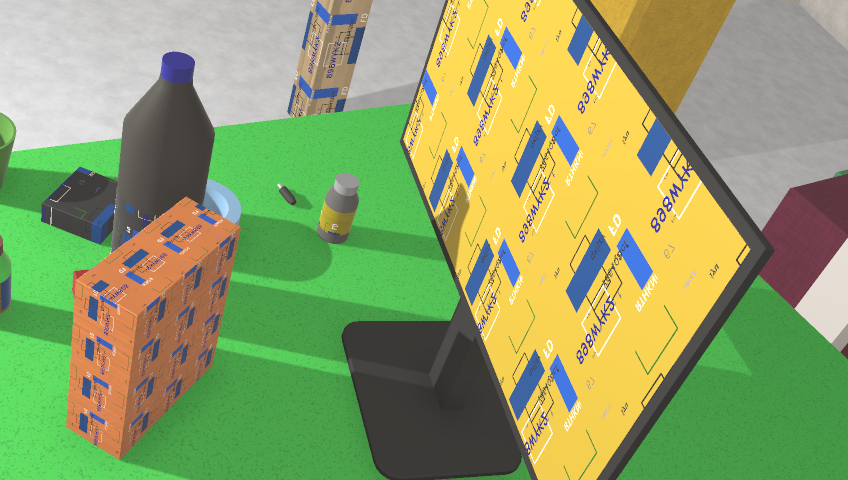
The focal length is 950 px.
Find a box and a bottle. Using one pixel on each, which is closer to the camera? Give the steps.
Box: pixel (148, 324), depth ≈ 81.7 cm
Bottle: pixel (339, 209), depth ≈ 119.8 cm
Depths: 81.7 < 119.8
Answer: box
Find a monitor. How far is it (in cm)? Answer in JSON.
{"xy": [549, 254], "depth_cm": 82.5}
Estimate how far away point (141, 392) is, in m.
0.880
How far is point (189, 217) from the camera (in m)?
0.894
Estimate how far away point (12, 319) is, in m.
1.003
